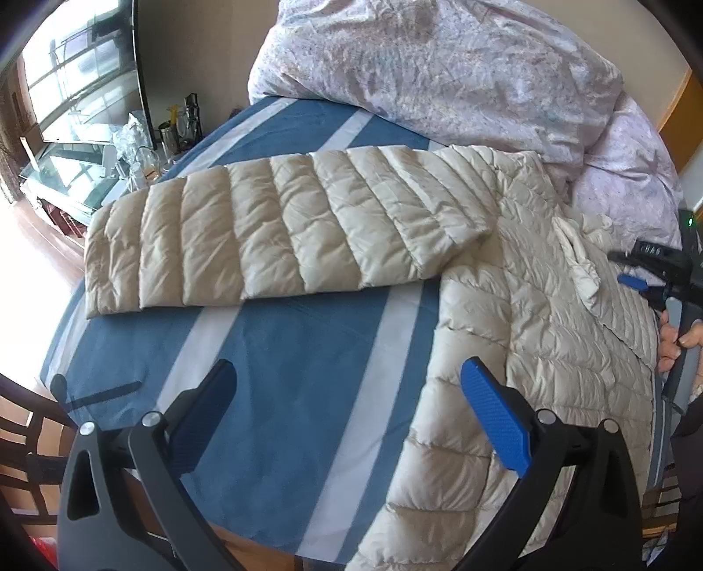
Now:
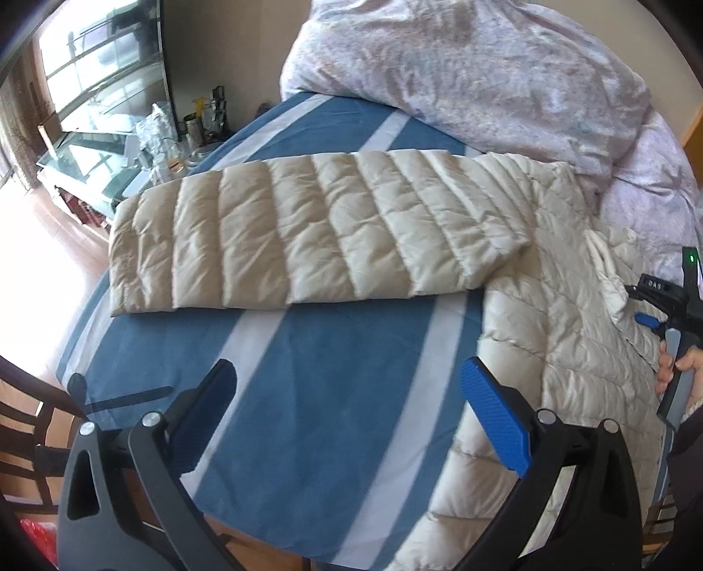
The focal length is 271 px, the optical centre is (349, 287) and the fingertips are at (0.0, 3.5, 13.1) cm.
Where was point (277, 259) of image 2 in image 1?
[231, 258]
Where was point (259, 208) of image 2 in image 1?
[217, 211]
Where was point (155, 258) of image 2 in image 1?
[124, 262]
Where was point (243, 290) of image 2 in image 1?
[201, 288]
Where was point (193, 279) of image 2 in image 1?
[156, 280]
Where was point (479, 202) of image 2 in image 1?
[435, 193]
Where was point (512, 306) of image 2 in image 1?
[469, 294]
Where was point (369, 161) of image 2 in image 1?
[325, 160]
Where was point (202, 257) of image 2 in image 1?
[164, 259]
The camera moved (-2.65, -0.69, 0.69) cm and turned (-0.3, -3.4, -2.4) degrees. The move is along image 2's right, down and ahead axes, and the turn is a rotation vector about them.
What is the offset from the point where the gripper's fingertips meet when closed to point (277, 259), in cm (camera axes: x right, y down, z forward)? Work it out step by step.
Same point in image 1: (231, 258)
Lens distortion: too large to triangulate
Estimated depth ≈ 20.0 cm
Right of the camera ≈ -5.5 cm
Down from the camera ≈ -2.1 cm
Offset = (right, down, depth) - fingertips = (-5.5, -2.1, 20.0) - (0.0, 3.5, 13.1) = (-5.5, -5.6, 6.9) cm
If I closed now, would that point be between the fingertips? no
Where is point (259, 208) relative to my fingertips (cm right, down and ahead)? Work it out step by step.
Same point in image 1: (217, 211)
Lens distortion: too large to triangulate
Estimated depth ≈ 21.6 cm
Right of the camera ≈ -7.8 cm
Down from the camera ≈ -6.8 cm
Offset = (right, down, depth) - fingertips = (-7.8, -6.8, 21.6) - (0.0, 3.5, 13.1) = (-7.8, -10.3, 8.5) cm
If I closed now, would that point be between the fingertips? no
